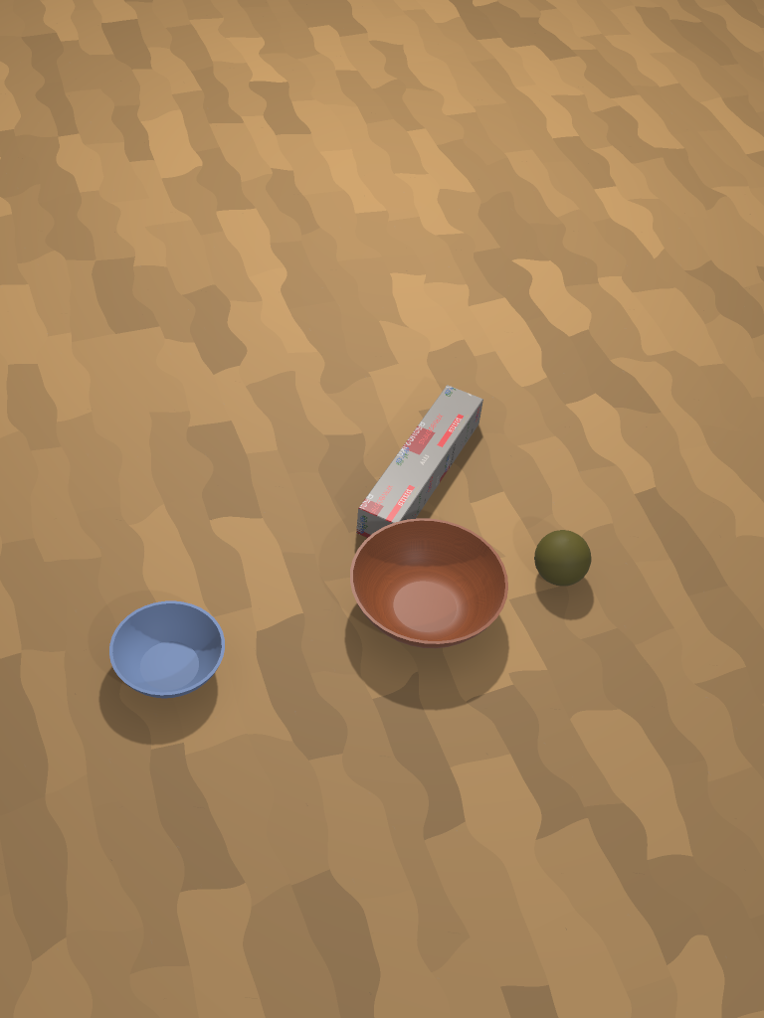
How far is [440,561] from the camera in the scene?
1237 millimetres

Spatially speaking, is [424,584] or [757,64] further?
[757,64]

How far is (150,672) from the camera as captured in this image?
3.735ft

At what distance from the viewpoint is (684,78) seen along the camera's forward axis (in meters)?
1.94

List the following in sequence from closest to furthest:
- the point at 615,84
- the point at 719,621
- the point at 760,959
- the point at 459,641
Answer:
1. the point at 760,959
2. the point at 459,641
3. the point at 719,621
4. the point at 615,84

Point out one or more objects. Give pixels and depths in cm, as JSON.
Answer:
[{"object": "box", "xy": [421, 461], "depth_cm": 129.0}, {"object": "bowl", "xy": [429, 583], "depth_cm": 123.0}]

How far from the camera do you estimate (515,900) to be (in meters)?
1.02

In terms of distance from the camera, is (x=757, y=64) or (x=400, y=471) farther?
(x=757, y=64)

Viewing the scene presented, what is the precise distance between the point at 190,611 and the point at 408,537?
0.758ft

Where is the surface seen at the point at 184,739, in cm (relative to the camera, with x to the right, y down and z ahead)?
(-17.8, 20.7, 109.9)

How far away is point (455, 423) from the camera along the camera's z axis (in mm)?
1332

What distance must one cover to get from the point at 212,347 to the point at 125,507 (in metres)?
0.27

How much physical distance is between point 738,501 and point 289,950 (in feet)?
2.26

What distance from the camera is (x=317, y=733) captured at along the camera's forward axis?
111.2 cm

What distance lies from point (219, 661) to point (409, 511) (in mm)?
262

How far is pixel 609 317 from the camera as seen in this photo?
153.4cm

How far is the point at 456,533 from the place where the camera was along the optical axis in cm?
122.7

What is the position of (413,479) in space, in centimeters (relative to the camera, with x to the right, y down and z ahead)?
(3.3, -3.1, 127.3)
